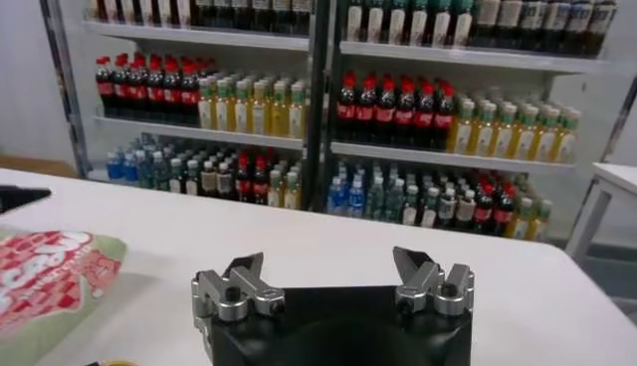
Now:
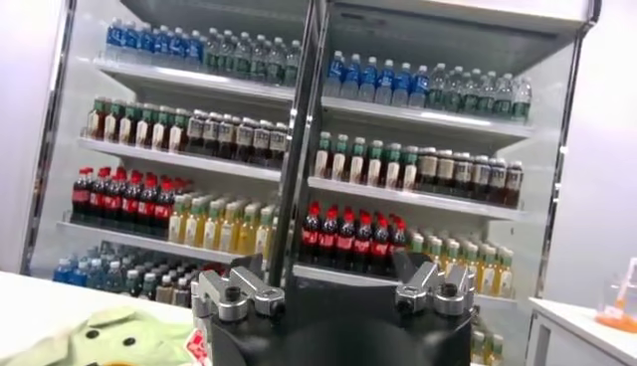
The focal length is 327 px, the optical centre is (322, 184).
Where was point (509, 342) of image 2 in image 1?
[558, 206]
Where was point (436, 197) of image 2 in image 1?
[493, 53]
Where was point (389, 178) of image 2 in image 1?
[437, 34]
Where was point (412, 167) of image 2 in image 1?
[466, 16]
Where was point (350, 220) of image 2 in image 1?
[390, 89]
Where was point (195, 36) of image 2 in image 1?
out of view
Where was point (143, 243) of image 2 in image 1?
[179, 131]
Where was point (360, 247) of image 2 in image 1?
[402, 118]
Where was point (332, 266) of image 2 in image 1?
[372, 140]
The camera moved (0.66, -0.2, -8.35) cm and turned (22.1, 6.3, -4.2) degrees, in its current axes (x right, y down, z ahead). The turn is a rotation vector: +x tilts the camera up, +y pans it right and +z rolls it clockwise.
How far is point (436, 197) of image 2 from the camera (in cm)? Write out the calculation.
In image 1: (493, 53)
Lens distortion: small
With the camera's turn undone = (493, 53) rotated by (-22.1, -6.3, 4.2) degrees = (444, 198)
Disparity in x = 444 - 436 = 8 px, too small to triangulate
Depth by eye: about 129.7 cm
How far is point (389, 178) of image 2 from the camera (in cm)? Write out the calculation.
In image 1: (437, 34)
Lens distortion: small
With the camera's turn undone = (437, 34) rotated by (-22.1, -6.3, 4.2) degrees = (395, 178)
Disparity in x = 395 - 389 = 6 px, too small to triangulate
Depth by eye: about 134.5 cm
